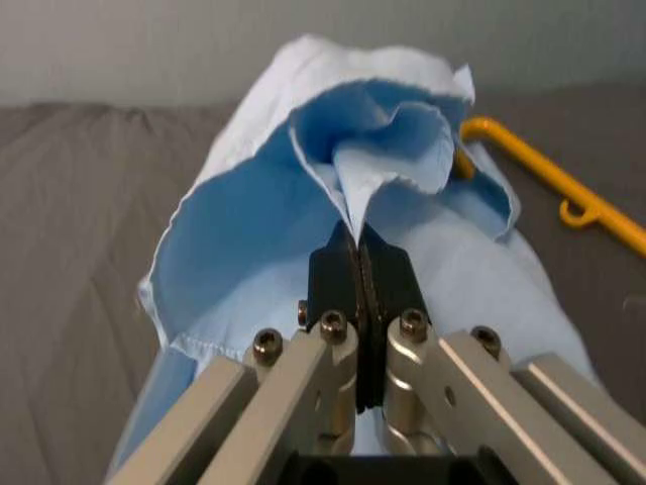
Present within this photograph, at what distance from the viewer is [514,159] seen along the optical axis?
32.3cm

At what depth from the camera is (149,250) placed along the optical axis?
1.221 feet

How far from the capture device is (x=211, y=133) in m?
0.49

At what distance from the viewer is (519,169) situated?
317mm

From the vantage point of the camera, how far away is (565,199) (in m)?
0.29
